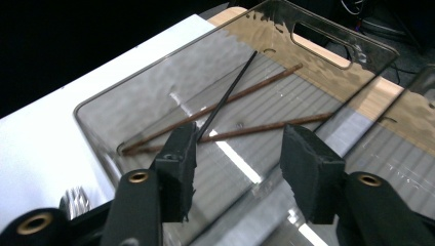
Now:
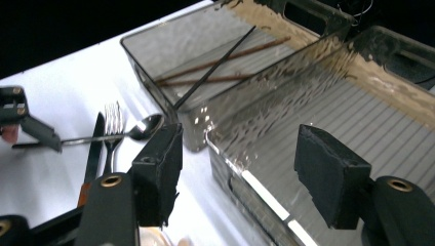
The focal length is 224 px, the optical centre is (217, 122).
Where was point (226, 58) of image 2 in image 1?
[224, 102]
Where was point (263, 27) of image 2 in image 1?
[265, 50]
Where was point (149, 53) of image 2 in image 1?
[120, 113]
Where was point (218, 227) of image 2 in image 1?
out of view
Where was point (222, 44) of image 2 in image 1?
[216, 79]
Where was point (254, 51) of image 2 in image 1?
[258, 88]
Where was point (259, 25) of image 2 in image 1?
[260, 48]
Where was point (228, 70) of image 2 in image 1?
[227, 119]
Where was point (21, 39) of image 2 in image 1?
out of view
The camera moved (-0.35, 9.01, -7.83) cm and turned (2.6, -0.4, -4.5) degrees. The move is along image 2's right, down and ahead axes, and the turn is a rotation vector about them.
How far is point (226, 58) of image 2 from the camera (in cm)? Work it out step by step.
Same point in image 1: (224, 102)
Lens distortion: small
Without the rotation = (224, 102) rotated by (-2.6, 0.4, 4.5) degrees = (227, 113)
Shift in y = 113 - 58 = 55 px
Pixels from centre = 113 - 122 = -9 px
Depth = (focal length * move down - pixels from centre * move ahead) / shift = (224 * 9.01 - (-9) * (-7.83)) / 55 = (2018.24 - 70.47) / 55 = 1947.77 / 55 = 35.4 cm
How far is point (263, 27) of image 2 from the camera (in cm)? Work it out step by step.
Same point in image 1: (265, 50)
Lens distortion: small
Without the rotation = (265, 50) rotated by (-2.6, 0.4, 4.5) degrees = (271, 65)
Shift in y = 65 - 27 = 38 px
Pixels from centre = 65 - 122 = -57 px
Depth = (focal length * move down - pixels from centre * move ahead) / shift = (224 * 9.01 - (-57) * (-7.83)) / 38 = (2018.24 - 446.31) / 38 = 1571.93 / 38 = 41.4 cm
